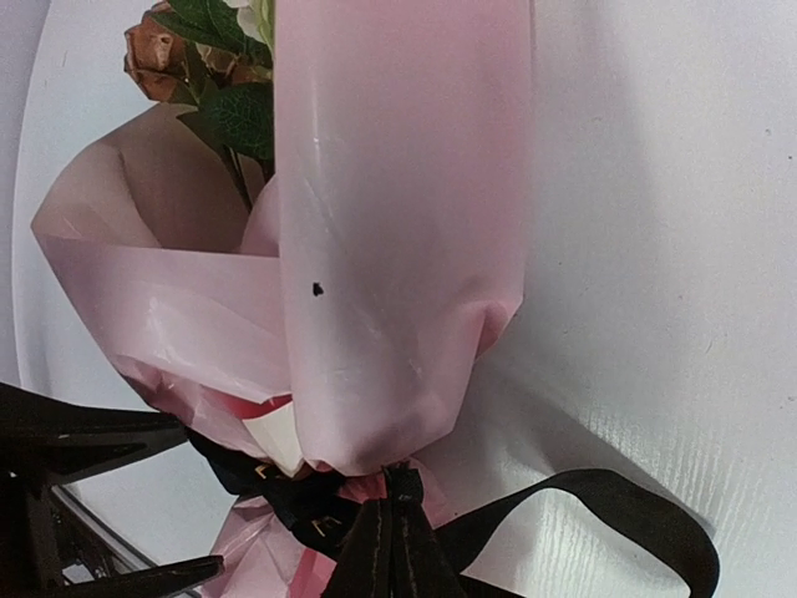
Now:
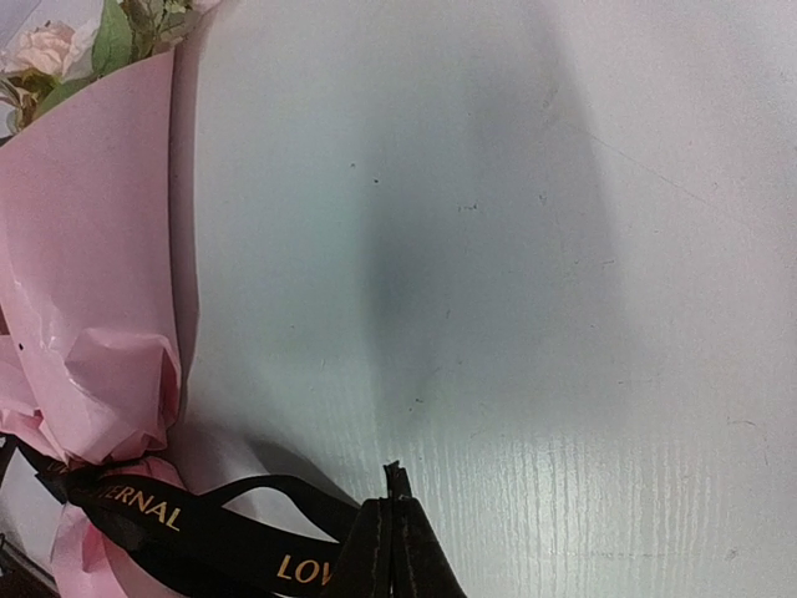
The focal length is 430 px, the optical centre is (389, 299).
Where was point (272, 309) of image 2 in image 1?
[657, 270]
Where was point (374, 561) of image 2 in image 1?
on the gripper
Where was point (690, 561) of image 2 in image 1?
out of view
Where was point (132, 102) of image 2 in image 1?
out of view
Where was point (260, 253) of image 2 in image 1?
[650, 196]
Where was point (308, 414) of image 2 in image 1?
[672, 404]
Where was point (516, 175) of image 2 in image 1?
out of view
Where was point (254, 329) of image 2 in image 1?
[625, 291]
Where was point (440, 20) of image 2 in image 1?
out of view
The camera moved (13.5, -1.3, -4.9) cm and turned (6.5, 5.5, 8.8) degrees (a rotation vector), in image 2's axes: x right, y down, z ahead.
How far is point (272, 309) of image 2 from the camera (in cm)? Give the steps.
In image 1: (657, 270)
Lens distortion: too large to triangulate
Depth by eye ≈ 19.2 cm
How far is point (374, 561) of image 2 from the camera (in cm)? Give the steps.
In image 1: it moves with the camera, so can't triangulate
Depth by eye ≈ 6.8 cm
